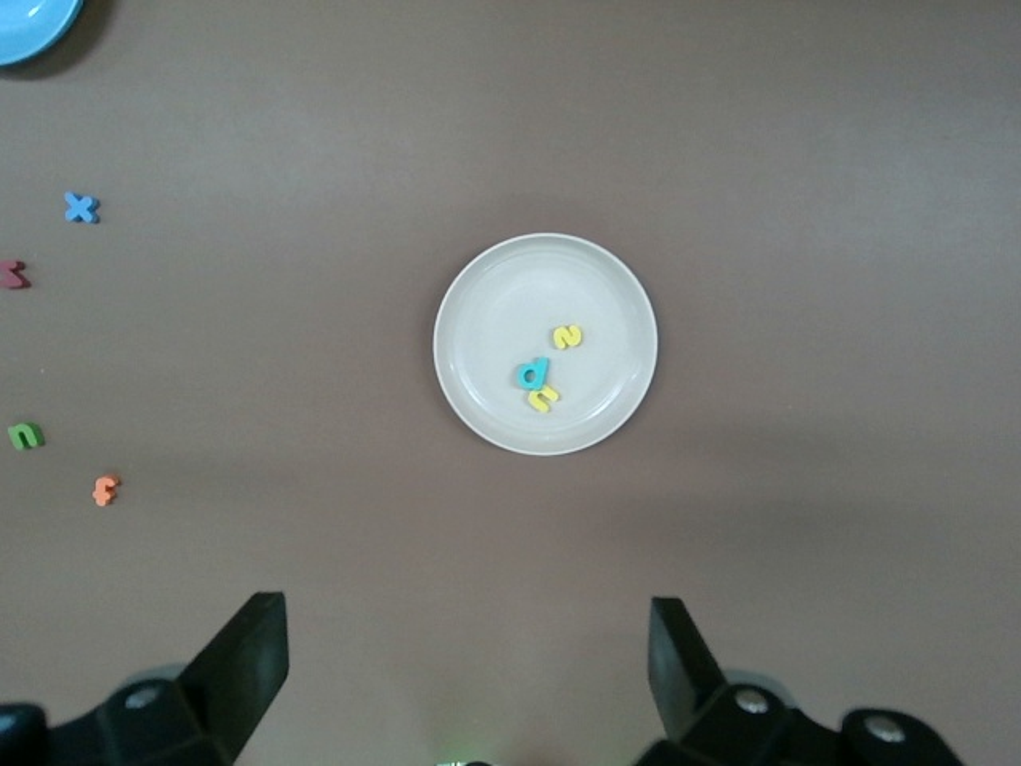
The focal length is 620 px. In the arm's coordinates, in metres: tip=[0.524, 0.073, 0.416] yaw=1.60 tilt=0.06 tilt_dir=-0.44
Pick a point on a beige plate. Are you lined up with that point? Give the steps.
Beige plate: pixel (496, 311)
Spot straight below the gripper: (511, 373)
Gap right in the picture ≈ -0.011 m
Gap up in the picture ≈ 0.056 m
Picture right, in the arm's axes = (cos(yaw), sin(yaw)) = (cos(1.60), sin(1.60)) = (-0.029, 1.000)
Picture up, in the arm's axes = (-sin(yaw), cos(yaw)) = (-1.000, -0.029)
Move = gap right * picture right + gap up * picture up = -0.011 * (-0.029, 1.000) + 0.056 * (-1.000, -0.029) = (-0.056, -0.013) m
Target = tip + move = (0.524, 0.073) + (-0.056, -0.013) = (0.468, 0.060) m
Distance to move = sqrt((-0.056)^2 + (-0.013)^2) = 0.057 m
Lined up (within 0.02 m)? 0.057 >= 0.02, so no
